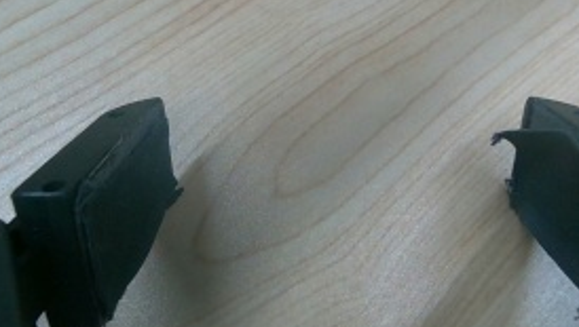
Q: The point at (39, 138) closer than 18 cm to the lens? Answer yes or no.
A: yes
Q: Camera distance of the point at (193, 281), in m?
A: approx. 0.099 m
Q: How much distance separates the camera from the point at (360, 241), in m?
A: approx. 0.100 m
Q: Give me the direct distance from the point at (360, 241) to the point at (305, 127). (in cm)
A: approx. 3.0 cm
